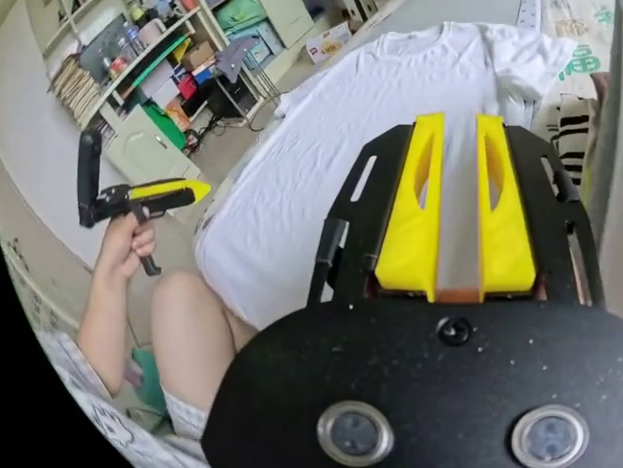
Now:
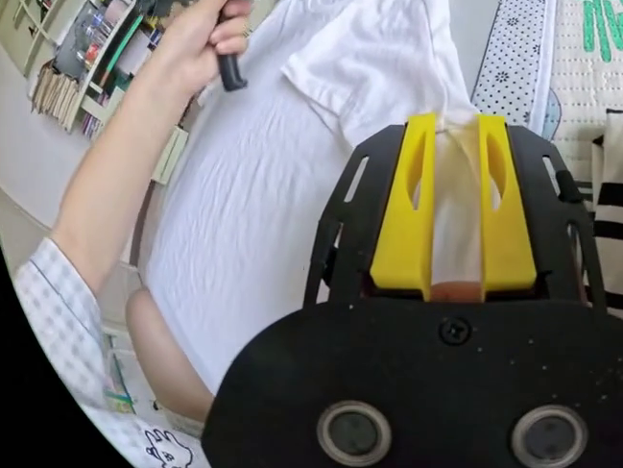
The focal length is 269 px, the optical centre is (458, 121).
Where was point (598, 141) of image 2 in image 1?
[558, 110]
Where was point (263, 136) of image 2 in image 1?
[361, 124]
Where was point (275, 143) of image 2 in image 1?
[374, 126]
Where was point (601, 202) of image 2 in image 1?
[560, 127]
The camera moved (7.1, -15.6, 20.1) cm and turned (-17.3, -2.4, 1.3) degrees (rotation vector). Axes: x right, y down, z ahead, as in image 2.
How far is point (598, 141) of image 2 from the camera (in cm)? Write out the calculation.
In image 1: (558, 110)
Lens distortion: too large to triangulate
Depth by eye ~ 17.9 cm
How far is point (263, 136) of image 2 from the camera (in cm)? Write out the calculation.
In image 1: (361, 124)
Lens distortion: too large to triangulate
Depth by eye ~ 27.6 cm
